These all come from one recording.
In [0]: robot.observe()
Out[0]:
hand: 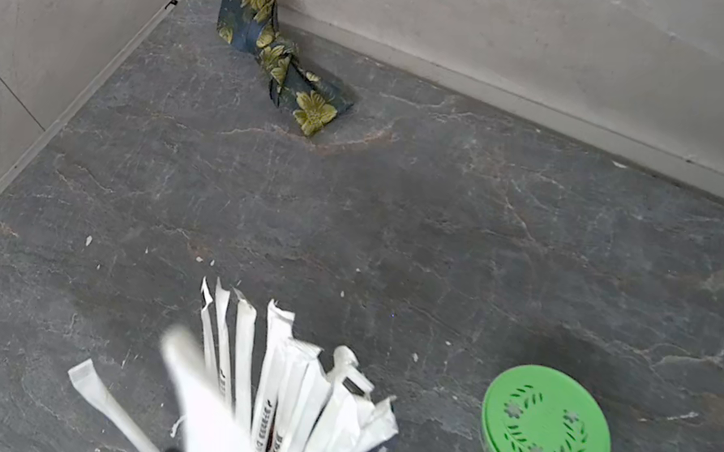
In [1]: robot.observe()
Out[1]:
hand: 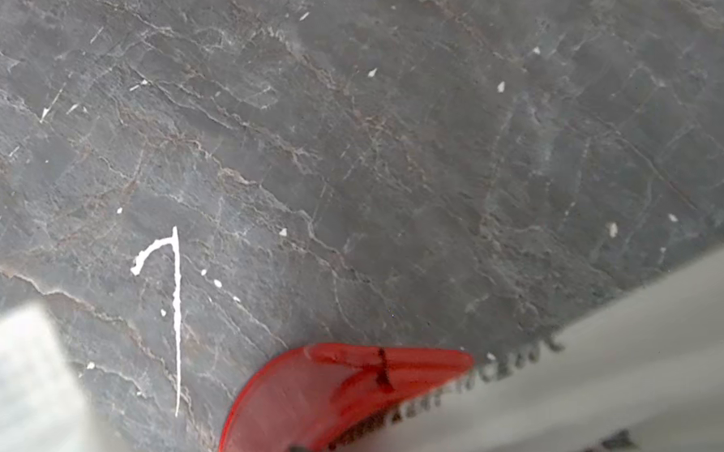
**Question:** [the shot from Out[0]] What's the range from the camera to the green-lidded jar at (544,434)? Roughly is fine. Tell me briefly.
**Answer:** Depth: 39 cm.

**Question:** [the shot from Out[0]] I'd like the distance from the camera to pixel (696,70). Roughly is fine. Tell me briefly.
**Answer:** It's about 45 cm away.

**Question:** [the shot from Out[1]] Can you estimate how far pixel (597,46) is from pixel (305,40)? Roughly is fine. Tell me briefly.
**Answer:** Roughly 13 cm in a straight line.

